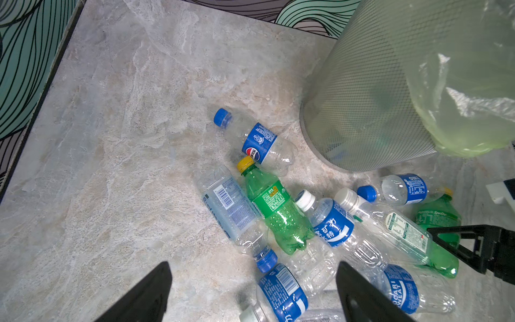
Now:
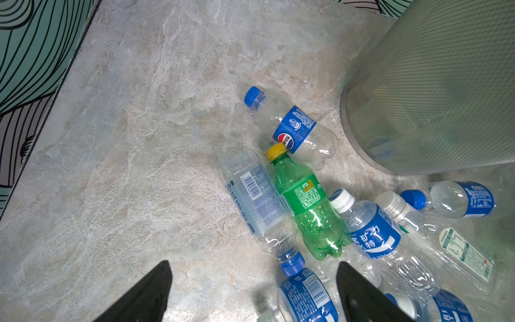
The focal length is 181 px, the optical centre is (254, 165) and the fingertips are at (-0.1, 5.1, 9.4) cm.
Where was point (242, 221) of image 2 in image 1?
[220, 229]
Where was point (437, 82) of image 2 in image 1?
[366, 95]
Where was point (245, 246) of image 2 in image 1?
[225, 252]
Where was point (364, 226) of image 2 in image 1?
[324, 220]
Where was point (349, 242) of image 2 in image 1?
[313, 235]
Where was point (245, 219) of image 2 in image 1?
[222, 227]
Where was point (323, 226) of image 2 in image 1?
[289, 224]
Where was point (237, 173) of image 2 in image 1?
[211, 187]
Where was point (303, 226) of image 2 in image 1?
[273, 226]
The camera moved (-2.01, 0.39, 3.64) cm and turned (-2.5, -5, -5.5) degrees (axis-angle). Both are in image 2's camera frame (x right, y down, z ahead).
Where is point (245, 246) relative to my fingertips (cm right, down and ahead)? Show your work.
Match in image 1: (225, 252)
Lens distortion: small
With the camera's turn undone = (225, 252) rotated by (2.5, 5, 5.5) degrees = (234, 239)
Parallax in x = 234 - 245 = -11 px
Pixels from centre = 234 - 254 = -20 px
Depth = (focal length × move right - pixels from centre × move ahead) / parallax = (181 × (-2.01) - (-20) × 3.64) / (-11) = (-363.81 - (-72.8)) / (-11) = -291.01 / (-11) = 26.5 cm
Right of the camera ≈ -1.2 cm
Down from the camera ≈ 11.1 cm
Offset = (right, down, depth) - fingertips = (-1.2, 11.1, 26.5) - (-0.1, 5.1, 9.4) = (-1.1, 6.0, 17.1) cm
Between the fingers? no
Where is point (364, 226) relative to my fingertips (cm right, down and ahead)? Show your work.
Match in image 1: (324, 220)
Lens distortion: small
With the camera's turn undone = (324, 220) rotated by (2.5, 5, 5.5) degrees = (336, 221)
Parallax in x = 336 - 364 = -28 px
Pixels from centre = 336 - 254 = 82 px
Depth = (focal length × move right - pixels from centre × move ahead) / parallax = (181 × (-2.01) - 82 × 3.64) / (-28) = (-363.81 - 298.48) / (-28) = -662.29 / (-28) = 23.7 cm
Right of the camera ≈ 14.6 cm
Down from the camera ≈ 7.5 cm
Offset = (right, down, depth) - fingertips = (14.6, 7.5, 23.7) - (-0.1, 5.1, 9.4) = (14.7, 2.4, 14.3) cm
Between the fingers? no
